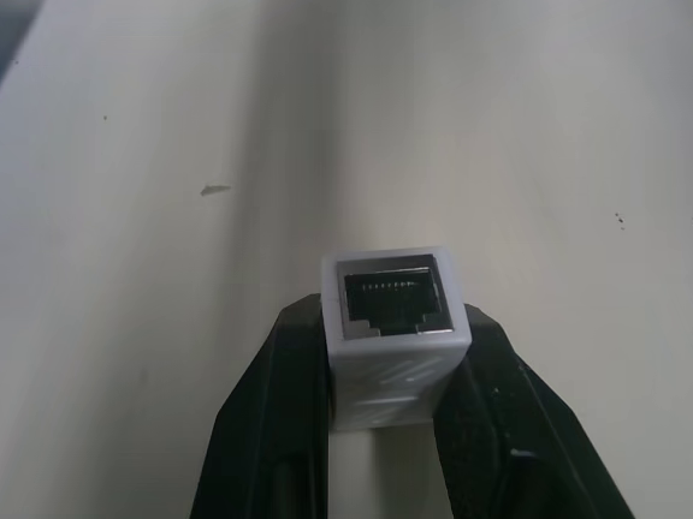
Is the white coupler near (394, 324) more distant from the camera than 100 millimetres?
no
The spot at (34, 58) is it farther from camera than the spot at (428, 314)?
yes
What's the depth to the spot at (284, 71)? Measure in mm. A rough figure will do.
149 millimetres
